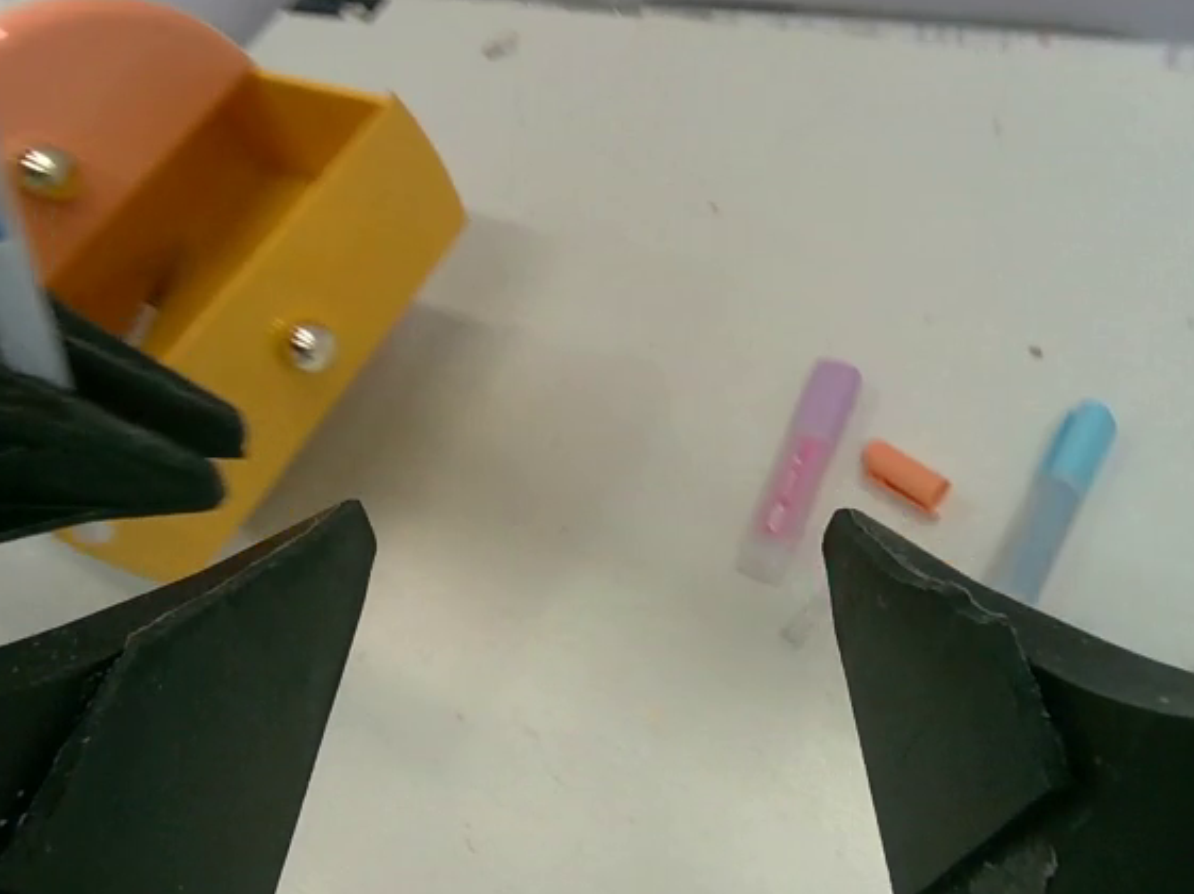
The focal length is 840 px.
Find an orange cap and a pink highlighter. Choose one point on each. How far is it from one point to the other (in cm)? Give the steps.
Orange cap: pixel (897, 471), depth: about 38.6 cm
Pink highlighter: pixel (826, 403), depth: about 41.5 cm
Difference in the image plane: about 4.2 cm
Depth difference = 41.5 - 38.6 = 2.9 cm
Straight-line distance = sqrt(difference in the image plane^2 + depth difference^2) = sqrt(4.2^2 + 2.9^2) = 5.1 cm
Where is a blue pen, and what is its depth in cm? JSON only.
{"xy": [1078, 454], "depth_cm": 36.8}
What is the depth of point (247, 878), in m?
0.105
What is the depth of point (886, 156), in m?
0.505
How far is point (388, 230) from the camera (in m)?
0.377
